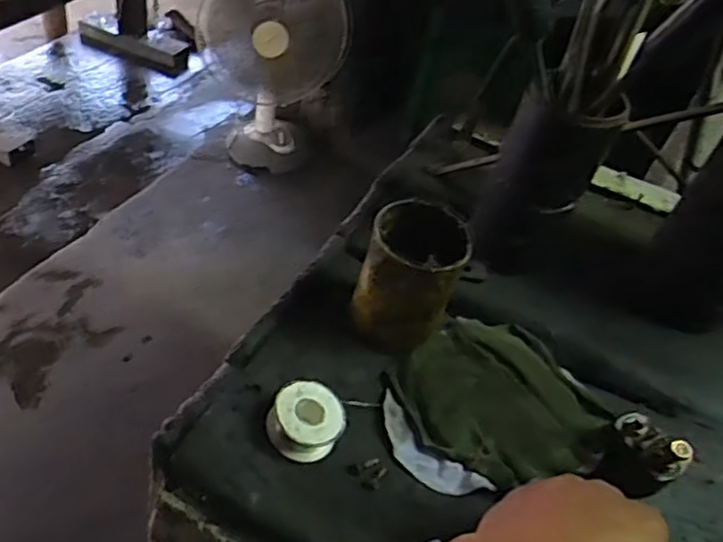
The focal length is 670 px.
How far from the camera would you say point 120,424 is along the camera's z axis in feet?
4.601

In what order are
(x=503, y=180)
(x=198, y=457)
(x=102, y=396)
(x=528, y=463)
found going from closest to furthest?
1. (x=198, y=457)
2. (x=528, y=463)
3. (x=503, y=180)
4. (x=102, y=396)

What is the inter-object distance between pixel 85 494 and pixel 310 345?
990mm

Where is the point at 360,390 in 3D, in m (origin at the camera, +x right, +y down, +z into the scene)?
(-0.004, 0.099, 0.570)

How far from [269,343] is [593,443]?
0.857 ft

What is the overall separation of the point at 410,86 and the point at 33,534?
181.6cm

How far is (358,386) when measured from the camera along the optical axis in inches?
22.48

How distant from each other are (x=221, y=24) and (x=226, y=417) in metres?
1.846

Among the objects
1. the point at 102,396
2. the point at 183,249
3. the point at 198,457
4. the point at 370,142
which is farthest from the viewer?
the point at 370,142

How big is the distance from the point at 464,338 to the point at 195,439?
0.247 metres

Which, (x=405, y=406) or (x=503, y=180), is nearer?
(x=405, y=406)

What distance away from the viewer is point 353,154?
2.575m

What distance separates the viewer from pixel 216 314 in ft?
5.267

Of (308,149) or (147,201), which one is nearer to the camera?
(147,201)

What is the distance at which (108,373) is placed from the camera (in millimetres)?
1490

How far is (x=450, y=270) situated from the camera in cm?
51.4

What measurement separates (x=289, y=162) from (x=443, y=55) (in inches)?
25.01

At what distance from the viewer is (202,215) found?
2118 millimetres

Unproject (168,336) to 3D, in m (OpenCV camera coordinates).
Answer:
(-0.467, 0.158, 1.564)

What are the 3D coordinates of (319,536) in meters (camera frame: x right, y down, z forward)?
(-0.031, 0.181, 0.463)

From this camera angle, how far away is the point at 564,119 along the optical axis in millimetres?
583

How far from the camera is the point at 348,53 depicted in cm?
233.8
